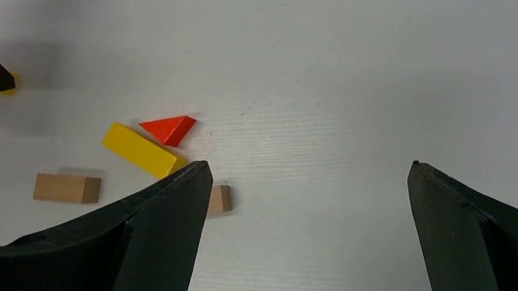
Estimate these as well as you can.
Prompt: Could a small leftward step, from the camera's view, help line the gripper up with the yellow bar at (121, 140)? Answer in JSON.
Response: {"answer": "yes"}

Prompt: Once the photo is flipped left to right, which side of the frame holds the shorter tan block at (61, 188), left or right? Answer in JSON.
Response: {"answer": "right"}

Prompt: Swiping the yellow bar toward the gripper: left or right, from the camera's view? Answer in JSON.
Response: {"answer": "right"}

Prompt: If rows were numbered upward starting from the bottom edge, which of the shorter tan block at (61, 188) or the yellow bar would be in a higher-numbered row? Answer in JSON.
Response: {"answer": "the yellow bar"}

